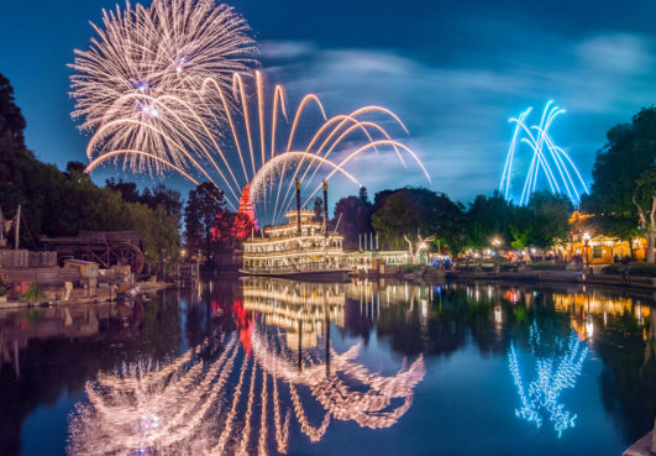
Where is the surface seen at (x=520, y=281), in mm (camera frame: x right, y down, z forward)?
(21400, 5915, 56151)

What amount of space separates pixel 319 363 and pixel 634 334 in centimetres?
1162

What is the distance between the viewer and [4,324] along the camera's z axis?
23.1m

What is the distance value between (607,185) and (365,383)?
52.8m

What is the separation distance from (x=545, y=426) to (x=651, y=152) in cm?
4854

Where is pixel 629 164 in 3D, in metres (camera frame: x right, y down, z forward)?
(29.58, -6.16, 49.62)

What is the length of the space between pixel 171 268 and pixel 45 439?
6446 cm

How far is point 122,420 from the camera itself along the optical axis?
9.56m

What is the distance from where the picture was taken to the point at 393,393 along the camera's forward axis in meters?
11.2

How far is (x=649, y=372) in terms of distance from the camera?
12251mm

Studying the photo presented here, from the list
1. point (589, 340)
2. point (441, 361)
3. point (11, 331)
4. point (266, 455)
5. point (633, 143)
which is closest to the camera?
point (266, 455)

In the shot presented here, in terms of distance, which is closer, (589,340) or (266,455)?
(266,455)

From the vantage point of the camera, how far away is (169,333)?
68.1 ft

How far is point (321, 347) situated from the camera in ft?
56.2

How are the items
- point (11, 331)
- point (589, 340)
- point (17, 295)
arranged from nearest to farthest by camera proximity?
point (589, 340), point (11, 331), point (17, 295)

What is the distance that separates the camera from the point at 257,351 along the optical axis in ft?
53.9

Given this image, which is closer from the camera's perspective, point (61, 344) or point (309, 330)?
point (61, 344)

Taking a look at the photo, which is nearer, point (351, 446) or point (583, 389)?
point (351, 446)

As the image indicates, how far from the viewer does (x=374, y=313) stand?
27714mm

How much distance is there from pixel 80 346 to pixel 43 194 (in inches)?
1496

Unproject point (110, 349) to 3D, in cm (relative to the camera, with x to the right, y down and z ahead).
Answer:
(-724, 404, 1705)

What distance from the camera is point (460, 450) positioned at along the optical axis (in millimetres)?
8060

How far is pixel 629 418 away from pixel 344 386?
5.82 m
